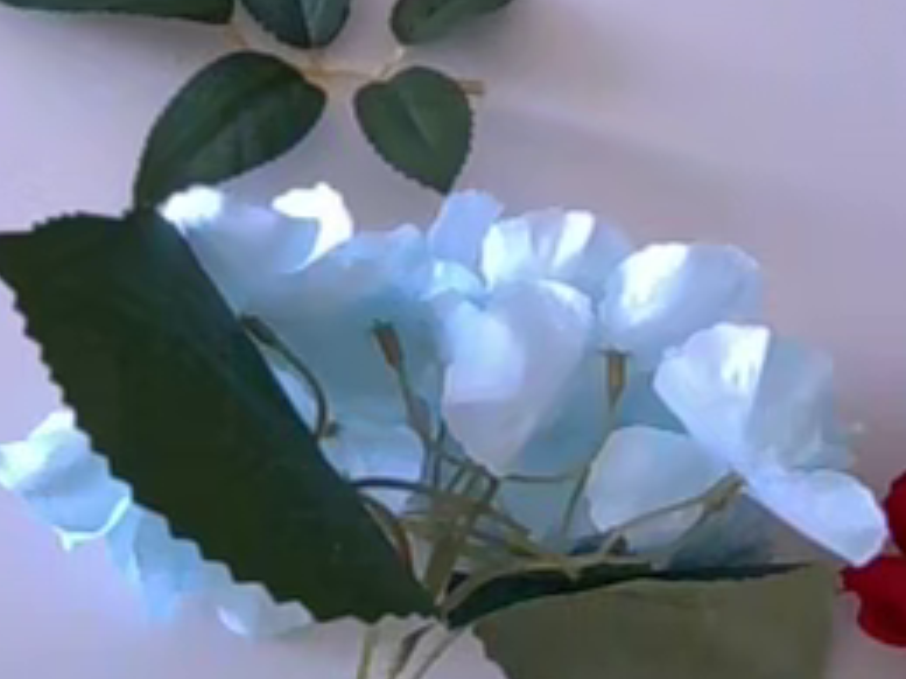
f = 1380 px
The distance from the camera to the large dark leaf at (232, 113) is thirty-five centimetres.
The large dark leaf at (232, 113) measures three centimetres across.
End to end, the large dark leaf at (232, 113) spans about five centimetres.
